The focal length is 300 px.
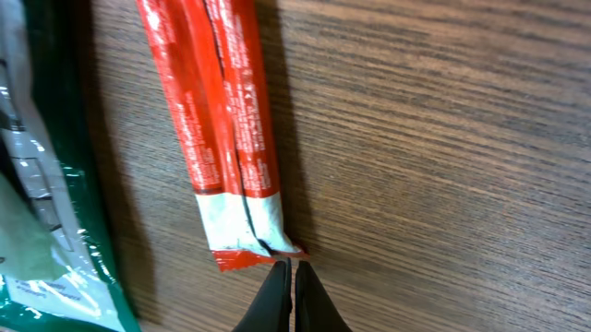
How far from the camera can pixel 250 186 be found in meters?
0.085

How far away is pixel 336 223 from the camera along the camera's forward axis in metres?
0.092

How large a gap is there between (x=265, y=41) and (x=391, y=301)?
90 millimetres

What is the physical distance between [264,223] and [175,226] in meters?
0.042

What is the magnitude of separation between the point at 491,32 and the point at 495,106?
16 millimetres

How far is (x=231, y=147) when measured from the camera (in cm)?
8.4

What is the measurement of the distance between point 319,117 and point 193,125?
1.36 inches

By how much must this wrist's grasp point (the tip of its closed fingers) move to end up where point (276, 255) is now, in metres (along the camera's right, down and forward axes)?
(-0.005, -0.004, 0.007)

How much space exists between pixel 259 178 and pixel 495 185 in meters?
0.061

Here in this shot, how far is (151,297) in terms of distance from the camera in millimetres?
138

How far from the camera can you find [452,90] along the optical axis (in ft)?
0.223

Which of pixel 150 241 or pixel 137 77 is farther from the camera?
pixel 150 241

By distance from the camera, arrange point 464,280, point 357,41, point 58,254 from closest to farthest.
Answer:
1. point 357,41
2. point 464,280
3. point 58,254

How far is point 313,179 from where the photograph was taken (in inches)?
3.45

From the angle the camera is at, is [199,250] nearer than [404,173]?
No

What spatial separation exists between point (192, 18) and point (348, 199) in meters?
0.063

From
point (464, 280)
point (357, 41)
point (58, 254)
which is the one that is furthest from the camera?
point (58, 254)

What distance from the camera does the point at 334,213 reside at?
91 millimetres

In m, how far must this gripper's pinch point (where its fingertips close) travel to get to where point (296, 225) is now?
0.016

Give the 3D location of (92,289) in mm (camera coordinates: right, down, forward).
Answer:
(-83, 51, 123)

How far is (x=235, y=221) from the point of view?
94 millimetres

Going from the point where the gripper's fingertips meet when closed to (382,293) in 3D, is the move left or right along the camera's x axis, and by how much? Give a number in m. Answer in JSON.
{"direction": "right", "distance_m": 0.031}

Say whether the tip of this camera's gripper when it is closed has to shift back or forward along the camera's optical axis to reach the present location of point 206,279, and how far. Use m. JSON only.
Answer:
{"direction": "forward", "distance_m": 0.027}

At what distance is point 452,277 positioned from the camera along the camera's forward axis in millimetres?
90

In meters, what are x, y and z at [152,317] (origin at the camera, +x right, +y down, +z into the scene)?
(-0.068, 0.075, 0.145)

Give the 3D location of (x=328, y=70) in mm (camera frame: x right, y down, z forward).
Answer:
(9, -23, 73)
